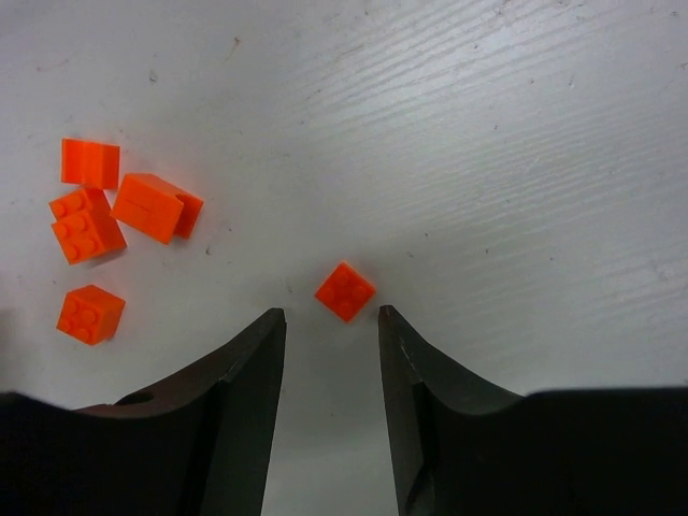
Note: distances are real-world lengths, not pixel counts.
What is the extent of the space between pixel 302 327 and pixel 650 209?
4.89 inches

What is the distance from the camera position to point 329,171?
0.147 meters

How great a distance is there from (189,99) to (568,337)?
6.15 inches

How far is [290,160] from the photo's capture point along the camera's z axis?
148mm

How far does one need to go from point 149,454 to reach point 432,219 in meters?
0.115

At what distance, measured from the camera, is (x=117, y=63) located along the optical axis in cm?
14.9

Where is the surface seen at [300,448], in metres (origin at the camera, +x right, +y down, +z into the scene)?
(-0.018, 0.075, 0.169)

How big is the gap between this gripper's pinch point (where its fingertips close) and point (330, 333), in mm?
12

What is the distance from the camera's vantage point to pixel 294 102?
144 millimetres

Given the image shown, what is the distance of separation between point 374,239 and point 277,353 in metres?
0.051

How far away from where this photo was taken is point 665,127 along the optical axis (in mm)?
131

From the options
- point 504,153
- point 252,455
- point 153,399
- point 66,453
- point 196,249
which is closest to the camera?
point 66,453

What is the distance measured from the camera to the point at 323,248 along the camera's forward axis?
0.152 m

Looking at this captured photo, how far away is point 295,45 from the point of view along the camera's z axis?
0.461 ft

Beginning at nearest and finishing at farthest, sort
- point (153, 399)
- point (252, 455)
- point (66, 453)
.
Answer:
point (66, 453), point (153, 399), point (252, 455)

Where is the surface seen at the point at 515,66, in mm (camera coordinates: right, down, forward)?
(54, -62, 133)

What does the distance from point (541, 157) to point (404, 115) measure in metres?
0.046

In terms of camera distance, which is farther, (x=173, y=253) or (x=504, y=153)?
(x=173, y=253)

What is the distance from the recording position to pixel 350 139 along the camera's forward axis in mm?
144

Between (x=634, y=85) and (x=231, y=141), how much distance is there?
13.2cm

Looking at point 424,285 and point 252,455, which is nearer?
point 252,455

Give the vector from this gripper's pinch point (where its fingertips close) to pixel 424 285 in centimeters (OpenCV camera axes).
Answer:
(3.3, -1.1, 0.1)

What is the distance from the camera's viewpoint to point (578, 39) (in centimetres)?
12.9

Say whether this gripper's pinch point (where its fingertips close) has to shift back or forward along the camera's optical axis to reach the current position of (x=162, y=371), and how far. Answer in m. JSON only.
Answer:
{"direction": "forward", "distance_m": 0.021}

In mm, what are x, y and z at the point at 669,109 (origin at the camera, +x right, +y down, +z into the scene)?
(100, -47, 130)

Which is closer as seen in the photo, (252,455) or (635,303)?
(252,455)

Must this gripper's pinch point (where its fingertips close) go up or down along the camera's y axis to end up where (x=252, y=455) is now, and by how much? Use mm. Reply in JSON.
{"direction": "down", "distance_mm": 25}
